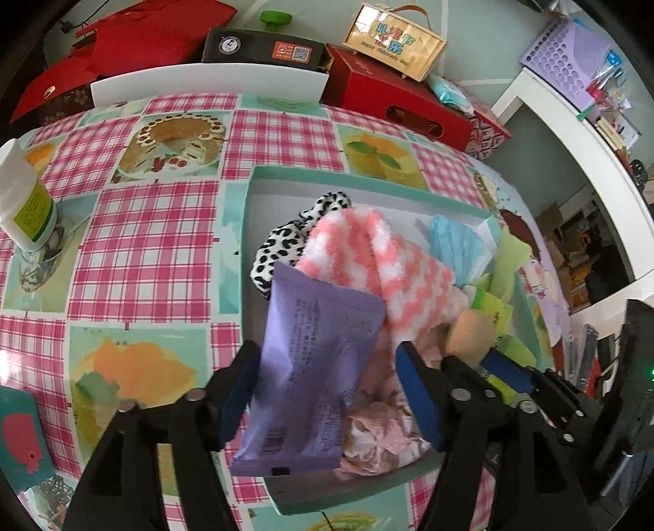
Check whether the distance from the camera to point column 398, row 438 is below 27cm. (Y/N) Y
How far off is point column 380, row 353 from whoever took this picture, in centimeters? Approximately 13.6cm.
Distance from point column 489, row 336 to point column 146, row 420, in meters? I get 0.210m.
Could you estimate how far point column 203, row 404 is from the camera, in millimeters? About 72mm from the camera.
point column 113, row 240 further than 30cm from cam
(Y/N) N
